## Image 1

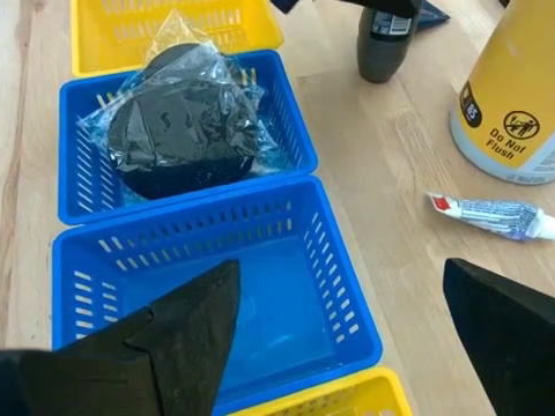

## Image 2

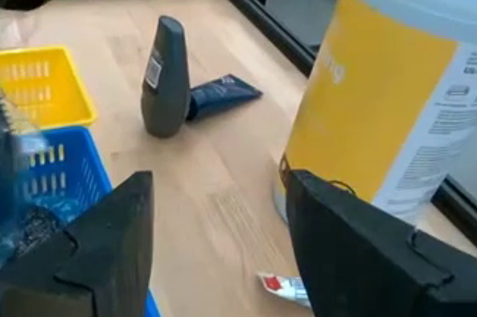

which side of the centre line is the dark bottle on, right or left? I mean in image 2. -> Left.
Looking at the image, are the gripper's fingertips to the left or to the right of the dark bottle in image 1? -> Left.
